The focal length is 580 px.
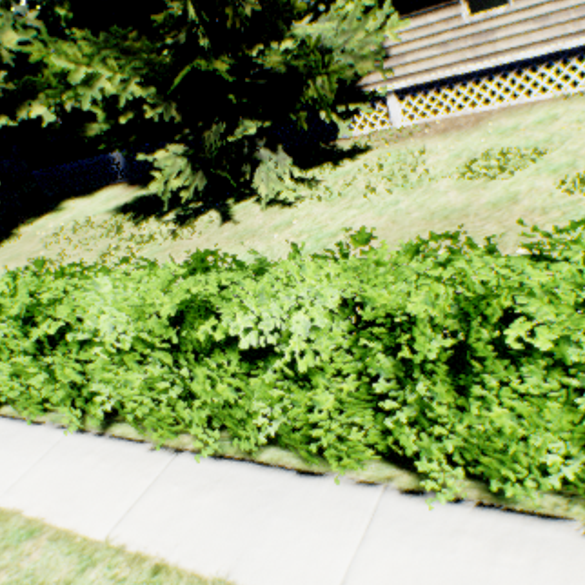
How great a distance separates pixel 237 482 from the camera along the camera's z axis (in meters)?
5.12

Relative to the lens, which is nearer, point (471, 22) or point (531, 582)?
point (531, 582)

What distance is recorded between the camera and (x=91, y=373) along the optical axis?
19.9ft

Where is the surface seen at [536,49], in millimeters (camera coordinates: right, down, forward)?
(5140, -5097, 12892)

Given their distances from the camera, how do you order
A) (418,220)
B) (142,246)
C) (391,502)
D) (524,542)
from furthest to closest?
(142,246) → (418,220) → (391,502) → (524,542)

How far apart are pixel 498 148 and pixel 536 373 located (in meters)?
8.85

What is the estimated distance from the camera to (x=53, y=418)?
7063 mm

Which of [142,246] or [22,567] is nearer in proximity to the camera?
[22,567]

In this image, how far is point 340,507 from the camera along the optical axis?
4.53 m

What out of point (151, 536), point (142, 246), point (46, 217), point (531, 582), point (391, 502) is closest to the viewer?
point (531, 582)

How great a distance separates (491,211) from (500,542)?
598cm

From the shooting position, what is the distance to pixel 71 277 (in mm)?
6779

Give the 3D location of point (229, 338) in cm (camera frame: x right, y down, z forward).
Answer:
(-51, 38, 464)

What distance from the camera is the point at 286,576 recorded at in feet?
13.4

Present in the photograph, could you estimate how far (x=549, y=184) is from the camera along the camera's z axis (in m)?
9.16

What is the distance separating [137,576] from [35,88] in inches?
614

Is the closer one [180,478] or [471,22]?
[180,478]

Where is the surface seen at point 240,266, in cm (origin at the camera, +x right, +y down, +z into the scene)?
(-50, -23, 541)

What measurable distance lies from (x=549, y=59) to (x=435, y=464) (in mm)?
11603

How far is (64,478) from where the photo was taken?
5905mm

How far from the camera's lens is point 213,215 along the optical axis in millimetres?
13352

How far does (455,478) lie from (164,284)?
9.51ft

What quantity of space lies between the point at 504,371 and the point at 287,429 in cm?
191
